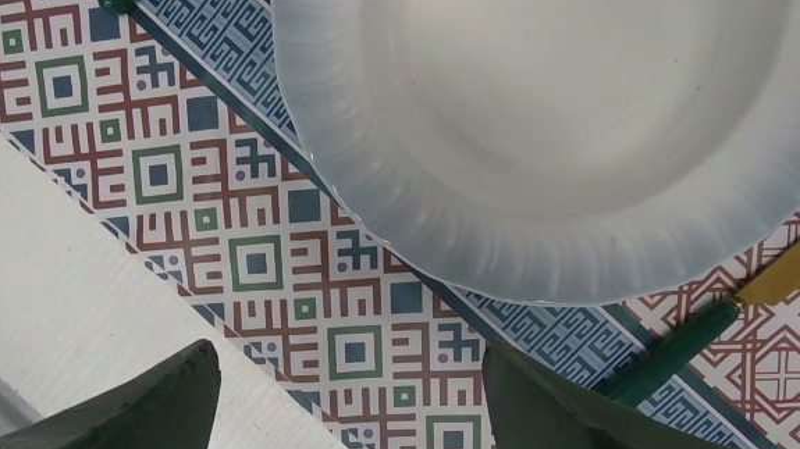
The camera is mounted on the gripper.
How far should you strafe to line up with the gold-bladed knife?
1. right by 175 mm 2. left by 175 mm
1
I need the approach-axis distance from the fingertips to the green handle at <668, 357>.
1. 20 mm 2. 9 mm 3. 41 mm 4. 86 mm
3
Relative to my fingertips, how far to the side is the green handle at <668, 357>?
1. right by 133 mm 2. left by 133 mm
1
how far ahead along the gripper direction is the gold-bladed knife
1. 93 mm 2. 61 mm 3. 40 mm
2
What's the distance to the white plate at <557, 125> from the camera position?
1. 326 mm 2. 218 mm 3. 146 mm
2
